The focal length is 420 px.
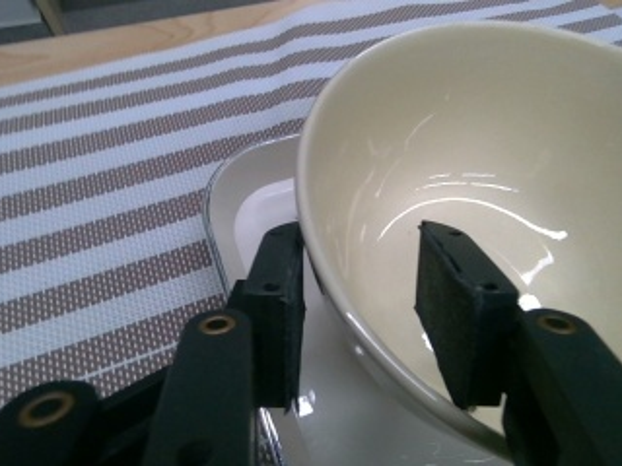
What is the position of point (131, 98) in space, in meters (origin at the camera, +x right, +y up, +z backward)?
(-0.083, 0.063, -0.196)

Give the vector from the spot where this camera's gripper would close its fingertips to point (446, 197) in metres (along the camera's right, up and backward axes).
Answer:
(0.036, 0.020, -0.035)

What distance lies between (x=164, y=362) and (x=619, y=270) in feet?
0.465

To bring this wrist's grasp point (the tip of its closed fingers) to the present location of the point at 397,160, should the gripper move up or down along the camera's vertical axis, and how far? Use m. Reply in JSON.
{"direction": "up", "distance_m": 0.030}

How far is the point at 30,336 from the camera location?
0.138 meters

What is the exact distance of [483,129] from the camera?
13.5cm

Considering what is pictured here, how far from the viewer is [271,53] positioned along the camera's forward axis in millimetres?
219

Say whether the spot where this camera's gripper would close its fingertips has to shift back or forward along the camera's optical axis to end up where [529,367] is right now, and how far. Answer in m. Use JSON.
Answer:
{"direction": "back", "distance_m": 0.050}

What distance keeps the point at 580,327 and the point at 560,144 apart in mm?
90

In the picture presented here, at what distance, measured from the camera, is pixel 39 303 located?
0.143 meters

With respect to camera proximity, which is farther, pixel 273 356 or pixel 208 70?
pixel 208 70

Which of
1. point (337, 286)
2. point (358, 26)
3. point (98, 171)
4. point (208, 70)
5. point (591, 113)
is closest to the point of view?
point (337, 286)

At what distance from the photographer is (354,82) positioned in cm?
9.9

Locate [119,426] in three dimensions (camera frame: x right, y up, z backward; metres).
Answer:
(-0.028, -0.028, -0.062)

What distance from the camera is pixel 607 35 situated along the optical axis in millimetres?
242

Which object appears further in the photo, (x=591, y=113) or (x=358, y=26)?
(x=358, y=26)

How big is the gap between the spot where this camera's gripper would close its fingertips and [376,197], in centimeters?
2.6

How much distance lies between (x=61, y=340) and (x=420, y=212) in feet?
0.414

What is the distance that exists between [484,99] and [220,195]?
0.307ft

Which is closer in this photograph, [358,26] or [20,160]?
[20,160]

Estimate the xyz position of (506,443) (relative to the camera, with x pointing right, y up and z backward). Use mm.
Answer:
(33, -35, -70)

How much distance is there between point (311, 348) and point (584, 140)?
10.8 centimetres

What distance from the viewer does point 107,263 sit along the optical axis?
0.499 ft

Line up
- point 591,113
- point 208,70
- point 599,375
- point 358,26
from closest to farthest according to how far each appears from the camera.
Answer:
point 599,375, point 591,113, point 208,70, point 358,26

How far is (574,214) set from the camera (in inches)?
5.44

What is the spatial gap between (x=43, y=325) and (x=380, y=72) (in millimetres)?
131

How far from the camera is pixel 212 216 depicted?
14.5 cm
